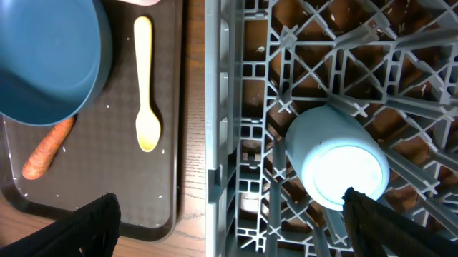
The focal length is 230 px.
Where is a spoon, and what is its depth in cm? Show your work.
Pixel: (147, 122)
Endpoints: (145, 17), (149, 151)
Size in pixels = √((149 − 145)² + (151 − 17)²) = 134 px
Actual size ≈ 16.1 cm
Distance from the camera = focal length × actual size ÷ size in pixels = 230 × 16.1 ÷ 134 = 27.6 cm
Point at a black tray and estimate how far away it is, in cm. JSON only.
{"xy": [101, 165], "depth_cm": 32.7}
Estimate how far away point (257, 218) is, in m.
0.289
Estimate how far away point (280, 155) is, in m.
0.212
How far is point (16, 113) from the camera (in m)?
0.286
